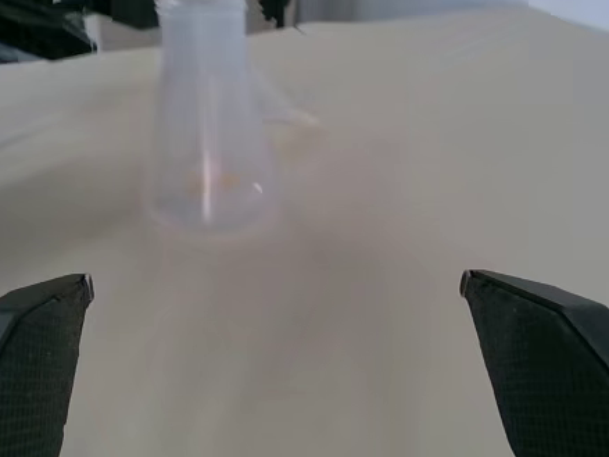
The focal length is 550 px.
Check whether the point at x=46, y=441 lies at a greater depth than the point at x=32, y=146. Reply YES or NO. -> NO
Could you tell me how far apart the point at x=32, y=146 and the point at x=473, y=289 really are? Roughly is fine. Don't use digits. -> Three hundred ninety-six millimetres
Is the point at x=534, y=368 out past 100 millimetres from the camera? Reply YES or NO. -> NO
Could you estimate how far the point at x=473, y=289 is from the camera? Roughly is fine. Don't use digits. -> One hundred three millimetres
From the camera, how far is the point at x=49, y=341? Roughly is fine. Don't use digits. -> Seventy-seven millimetres
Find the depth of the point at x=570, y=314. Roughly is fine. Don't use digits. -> Seventy-six millimetres
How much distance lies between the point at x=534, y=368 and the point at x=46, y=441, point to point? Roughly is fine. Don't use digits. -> Seventy-one millimetres
